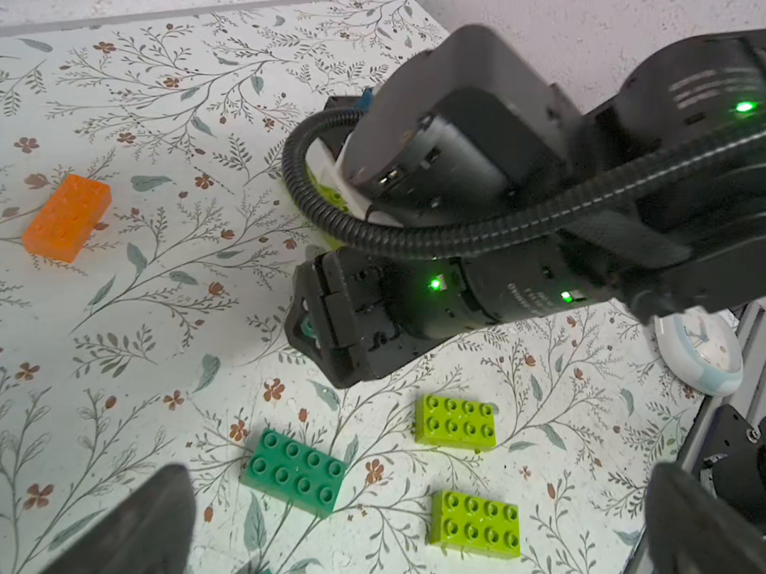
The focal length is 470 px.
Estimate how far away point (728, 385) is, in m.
0.514
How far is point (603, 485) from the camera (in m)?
0.421
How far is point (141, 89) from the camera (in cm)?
49.2
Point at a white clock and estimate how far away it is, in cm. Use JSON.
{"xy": [699, 348], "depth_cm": 52.4}
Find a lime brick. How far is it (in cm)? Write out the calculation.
Location: (475, 521)
Opposite edges: (430, 516), (520, 532)
Size in pixels = √((520 - 430)² + (532 - 516)²) = 91 px
Actual size ≈ 6.9 cm
Depth = focal length · actual size / size in pixels = 470 · 6.9 / 91 = 35.6 cm
